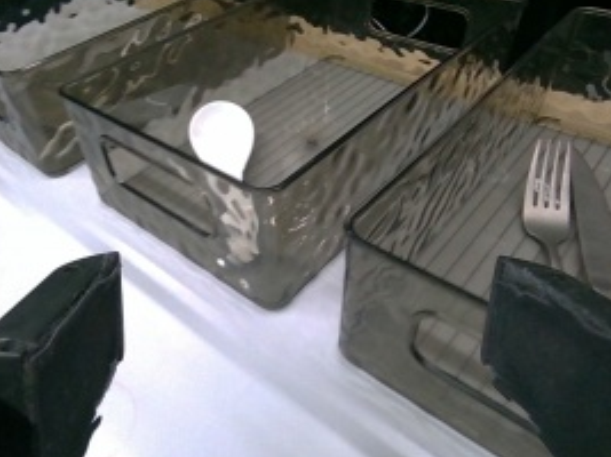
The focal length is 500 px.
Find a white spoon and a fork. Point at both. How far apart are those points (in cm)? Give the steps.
White spoon: at (223, 124), depth: about 33.4 cm
Fork: at (548, 177), depth: about 29.7 cm
Gap across the image: about 20.1 cm
Depth gap = 33.4 - 29.7 = 3.7 cm
Total distance = sqrt(gap across the image^2 + depth gap^2) = sqrt(20.1^2 + 3.7^2) = 20.4 cm
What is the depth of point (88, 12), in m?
0.457
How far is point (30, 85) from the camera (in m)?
0.295
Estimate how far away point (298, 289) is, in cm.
24.9
